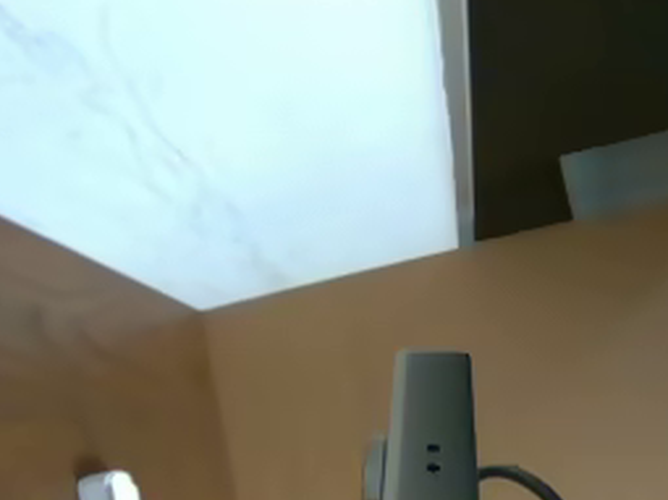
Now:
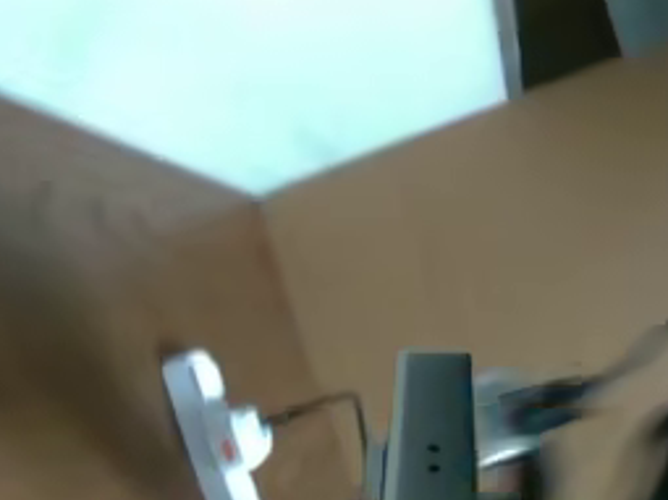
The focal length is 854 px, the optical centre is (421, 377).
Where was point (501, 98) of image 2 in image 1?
[453, 245]
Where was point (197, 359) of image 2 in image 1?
[117, 479]
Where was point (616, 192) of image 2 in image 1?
[555, 347]
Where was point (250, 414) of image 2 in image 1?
out of view
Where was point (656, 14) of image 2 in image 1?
[608, 186]
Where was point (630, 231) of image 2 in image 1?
[565, 386]
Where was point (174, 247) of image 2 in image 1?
[109, 358]
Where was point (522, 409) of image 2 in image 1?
out of view
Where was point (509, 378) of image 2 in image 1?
out of view
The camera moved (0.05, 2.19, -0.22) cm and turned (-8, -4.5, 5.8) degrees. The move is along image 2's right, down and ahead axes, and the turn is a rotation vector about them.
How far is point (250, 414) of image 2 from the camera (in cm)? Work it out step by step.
Same point in image 1: out of view, so can't triangulate
Estimated depth: about 71.3 cm
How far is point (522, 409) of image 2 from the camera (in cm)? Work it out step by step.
Same point in image 1: out of view, so can't triangulate
Estimated depth: about 38.7 cm
